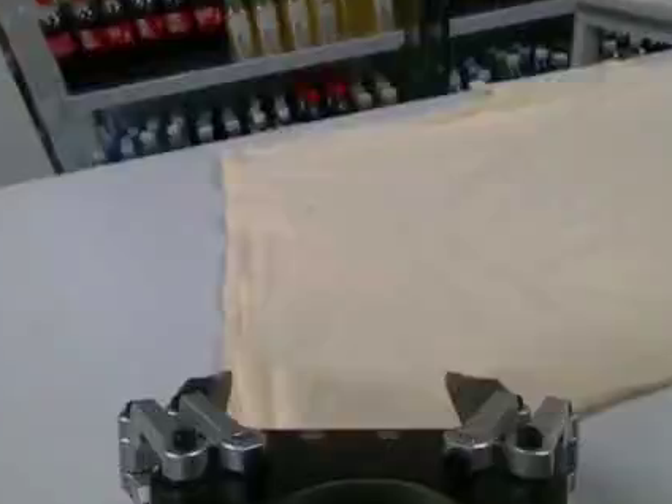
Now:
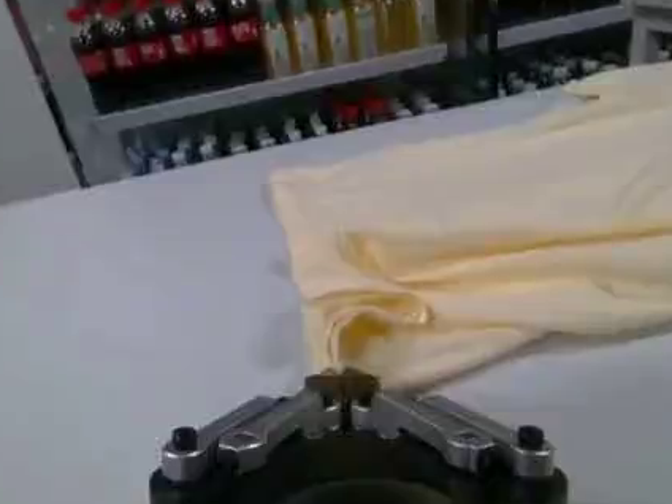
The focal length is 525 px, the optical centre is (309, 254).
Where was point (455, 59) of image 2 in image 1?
[411, 46]
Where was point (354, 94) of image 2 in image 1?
[318, 77]
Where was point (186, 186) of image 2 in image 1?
[129, 177]
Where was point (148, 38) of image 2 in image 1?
[114, 22]
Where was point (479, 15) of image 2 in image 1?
[431, 4]
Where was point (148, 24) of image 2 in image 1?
[114, 8]
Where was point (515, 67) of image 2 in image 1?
[473, 53]
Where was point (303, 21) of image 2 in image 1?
[265, 7]
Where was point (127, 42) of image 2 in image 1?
[94, 24]
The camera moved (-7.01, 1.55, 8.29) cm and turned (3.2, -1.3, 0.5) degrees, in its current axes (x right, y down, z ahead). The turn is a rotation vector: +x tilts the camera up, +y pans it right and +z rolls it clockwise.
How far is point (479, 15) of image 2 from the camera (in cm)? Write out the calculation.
Match in image 1: (431, 4)
Lens distortion: small
Corrected for the turn = (431, 4) rotated by (-3.2, 1.3, -0.5) degrees = (438, 37)
Disparity in x = 438 - 479 = -41 px
Pixels from centre = 438 - 309 = 129 px
Depth = (focal length × move right - pixels from centre × move ahead) / disparity = (525 × (-7.01) - 129 × 8.29) / (-41) = (-3680.25 - 1069.41) / (-41) = -4749.66 / (-41) = 115.8 cm
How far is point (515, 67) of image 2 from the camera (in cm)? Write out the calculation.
Match in image 1: (473, 53)
Lens distortion: small
Corrected for the turn = (473, 53) rotated by (-3.2, 1.3, -0.5) degrees = (481, 83)
Disparity in x = 481 - 515 = -34 px
Pixels from centre = 481 - 309 = 172 px
Depth = (focal length × move right - pixels from centre × move ahead) / disparity = (525 × (-7.01) - 172 × 8.29) / (-34) = (-3680.25 - 1425.88) / (-34) = -5106.13 / (-34) = 150.2 cm
